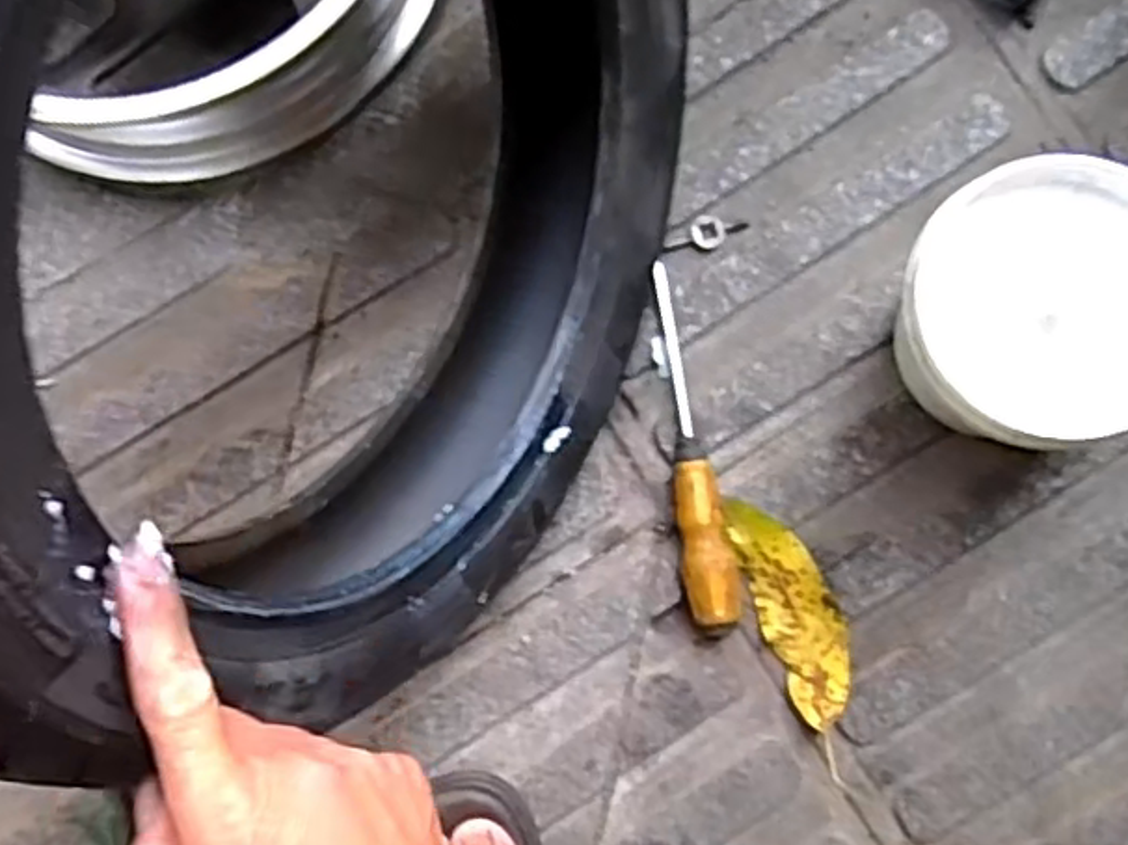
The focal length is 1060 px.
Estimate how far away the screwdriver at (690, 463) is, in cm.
58.6
